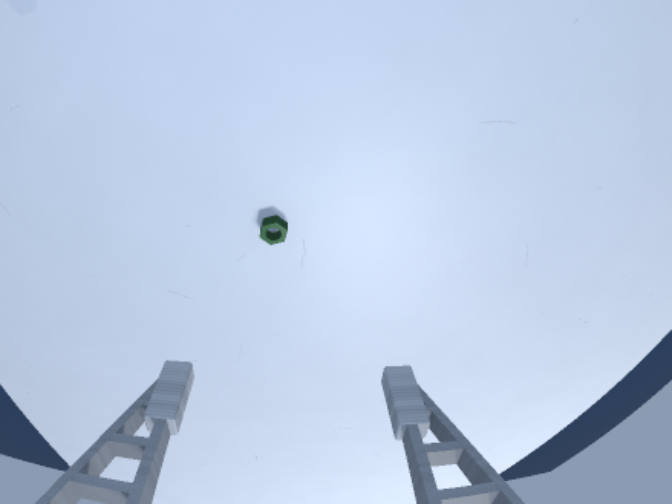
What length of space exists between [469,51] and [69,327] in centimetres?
37.5

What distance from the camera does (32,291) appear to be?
0.890ft

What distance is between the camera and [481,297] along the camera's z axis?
32.7 centimetres

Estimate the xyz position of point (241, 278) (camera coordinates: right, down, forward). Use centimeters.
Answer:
(-6.8, 1.9, 28.4)

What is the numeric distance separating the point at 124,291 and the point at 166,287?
3.6 cm

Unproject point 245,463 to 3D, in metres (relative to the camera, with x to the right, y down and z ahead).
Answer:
(-0.130, 0.320, 0.543)

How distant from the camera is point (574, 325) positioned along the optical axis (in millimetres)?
380

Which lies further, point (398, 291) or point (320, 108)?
point (398, 291)

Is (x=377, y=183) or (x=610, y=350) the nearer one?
(x=377, y=183)

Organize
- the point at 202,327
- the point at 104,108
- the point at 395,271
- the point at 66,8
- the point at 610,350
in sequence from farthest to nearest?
the point at 610,350, the point at 202,327, the point at 395,271, the point at 104,108, the point at 66,8

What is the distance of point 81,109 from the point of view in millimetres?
185

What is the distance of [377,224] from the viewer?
0.264 meters

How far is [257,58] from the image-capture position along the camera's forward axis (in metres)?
0.185

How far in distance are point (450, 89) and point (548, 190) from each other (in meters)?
0.111

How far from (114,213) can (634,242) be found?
428mm

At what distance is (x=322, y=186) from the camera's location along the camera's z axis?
24.0 cm

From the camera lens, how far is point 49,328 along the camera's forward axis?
0.304 meters
